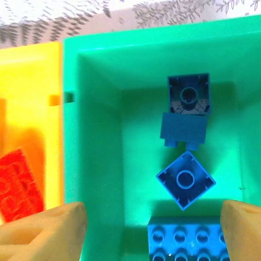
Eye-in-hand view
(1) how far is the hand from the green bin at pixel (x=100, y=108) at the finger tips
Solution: approx 3.1 in
